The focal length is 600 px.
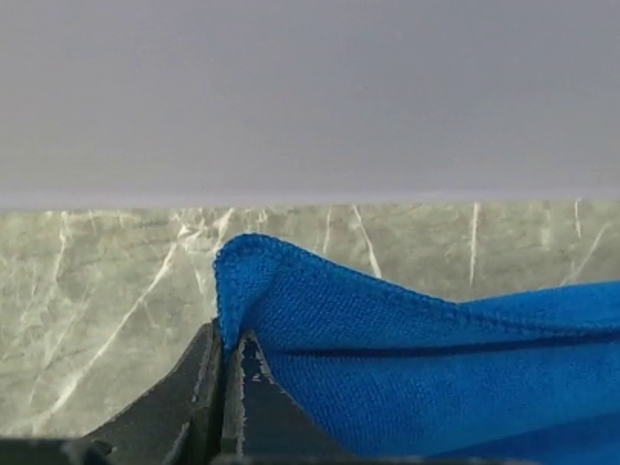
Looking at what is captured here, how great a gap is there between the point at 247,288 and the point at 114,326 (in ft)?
0.755

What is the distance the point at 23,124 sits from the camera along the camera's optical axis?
1.040 feet

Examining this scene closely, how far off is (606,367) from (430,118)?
21.4 cm

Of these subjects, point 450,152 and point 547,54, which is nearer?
point 547,54

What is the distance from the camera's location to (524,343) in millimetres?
177

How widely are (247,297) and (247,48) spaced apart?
19.1 cm

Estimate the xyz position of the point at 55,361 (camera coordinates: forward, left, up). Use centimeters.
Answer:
(32.5, 14.5, -7.3)

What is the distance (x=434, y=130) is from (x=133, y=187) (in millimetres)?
192

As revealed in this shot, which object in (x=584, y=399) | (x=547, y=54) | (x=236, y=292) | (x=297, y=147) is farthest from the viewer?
(x=297, y=147)

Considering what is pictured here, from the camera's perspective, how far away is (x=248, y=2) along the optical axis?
276 millimetres

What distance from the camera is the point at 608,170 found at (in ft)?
1.502

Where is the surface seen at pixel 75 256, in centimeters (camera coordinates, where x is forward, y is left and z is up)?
(35.8, 14.5, -1.4)

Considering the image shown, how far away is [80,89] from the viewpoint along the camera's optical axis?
30.3 centimetres

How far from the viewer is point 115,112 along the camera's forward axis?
0.322m

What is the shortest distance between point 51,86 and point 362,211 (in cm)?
21.5

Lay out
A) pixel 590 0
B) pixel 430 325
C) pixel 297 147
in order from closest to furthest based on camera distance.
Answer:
pixel 430 325 → pixel 590 0 → pixel 297 147

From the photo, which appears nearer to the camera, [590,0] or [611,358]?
[611,358]

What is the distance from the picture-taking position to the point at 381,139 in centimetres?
38.1

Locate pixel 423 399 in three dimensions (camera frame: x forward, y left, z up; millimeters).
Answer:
(163, -31, -46)

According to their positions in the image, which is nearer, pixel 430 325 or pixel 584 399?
pixel 430 325

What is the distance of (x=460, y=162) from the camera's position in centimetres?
41.8

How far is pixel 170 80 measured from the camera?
308 mm

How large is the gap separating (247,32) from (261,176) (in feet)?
0.390
